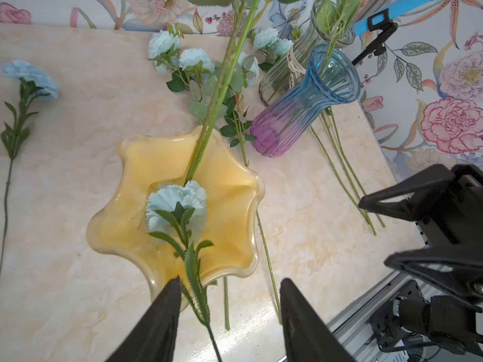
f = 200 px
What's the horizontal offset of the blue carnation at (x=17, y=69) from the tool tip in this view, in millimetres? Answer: 328mm to the left
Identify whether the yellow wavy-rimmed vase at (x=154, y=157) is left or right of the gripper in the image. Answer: left
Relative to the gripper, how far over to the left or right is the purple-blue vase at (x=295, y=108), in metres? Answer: 0.116m to the right
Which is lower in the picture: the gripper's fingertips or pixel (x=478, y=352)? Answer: pixel (x=478, y=352)
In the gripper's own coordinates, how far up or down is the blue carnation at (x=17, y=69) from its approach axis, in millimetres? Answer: 84mm up
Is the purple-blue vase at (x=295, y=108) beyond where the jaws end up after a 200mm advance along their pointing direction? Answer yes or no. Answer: yes
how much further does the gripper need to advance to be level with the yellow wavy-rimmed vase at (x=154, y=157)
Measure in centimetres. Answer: 11.1cm
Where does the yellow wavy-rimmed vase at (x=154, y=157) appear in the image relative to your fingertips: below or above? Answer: above
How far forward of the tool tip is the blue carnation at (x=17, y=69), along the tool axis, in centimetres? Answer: 28.6cm
